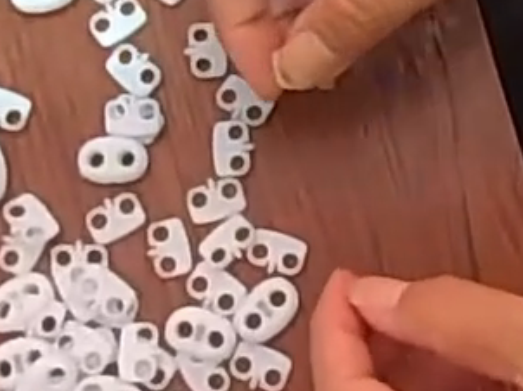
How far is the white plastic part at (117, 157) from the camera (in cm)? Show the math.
Edge pixels: (77, 160), (149, 160)
Actual size ~ 2.4 cm
Size in pixels = 149 - 77 = 72 px
Focal length ~ 1030 px
Depth = focal length * actual size / size in pixels = 1030 * 2.4 / 72 = 34.3 cm
